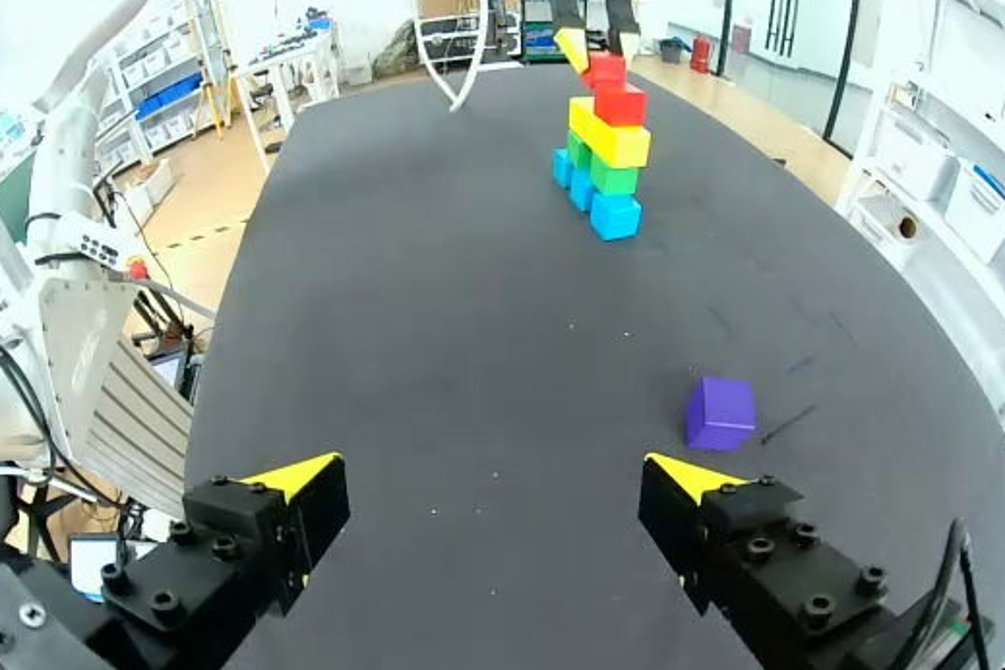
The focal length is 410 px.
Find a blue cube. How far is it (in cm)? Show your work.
Location: (614, 213)
Edges: (590, 216), (639, 219)
Size in pixels = sqrt((639 - 590)^2 + (219 - 216)^2) = 49 px
Actual size: about 4.0 cm
Depth = focal length * actual size / size in pixels = 410 * 4.0 / 49 = 33.5 cm
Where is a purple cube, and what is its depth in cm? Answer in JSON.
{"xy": [721, 417], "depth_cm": 18.3}
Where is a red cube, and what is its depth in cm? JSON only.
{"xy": [618, 103], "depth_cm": 27.1}
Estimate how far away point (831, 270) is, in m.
0.30
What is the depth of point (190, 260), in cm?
155.8
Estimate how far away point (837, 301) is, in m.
0.27
